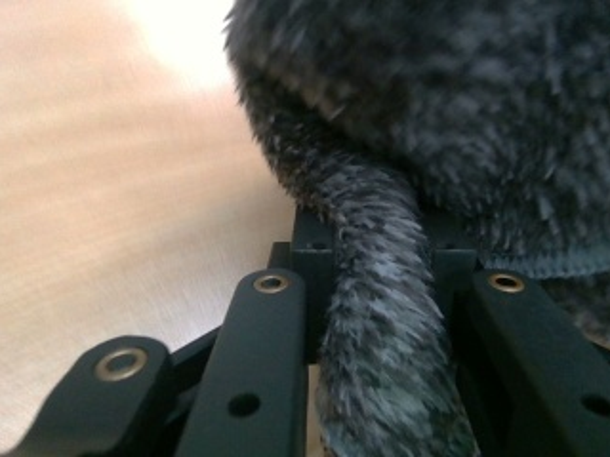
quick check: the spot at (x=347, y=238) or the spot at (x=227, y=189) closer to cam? spot at (x=347, y=238)
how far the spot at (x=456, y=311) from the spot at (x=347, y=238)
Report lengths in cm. 2.7
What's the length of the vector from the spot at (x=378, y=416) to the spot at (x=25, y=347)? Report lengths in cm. 10.9
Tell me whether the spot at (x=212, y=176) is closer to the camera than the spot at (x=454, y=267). no
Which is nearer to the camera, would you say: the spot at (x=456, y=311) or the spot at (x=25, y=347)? spot at (x=456, y=311)
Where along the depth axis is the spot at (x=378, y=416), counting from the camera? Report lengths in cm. 6.8
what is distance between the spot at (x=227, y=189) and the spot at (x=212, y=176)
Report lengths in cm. 0.8
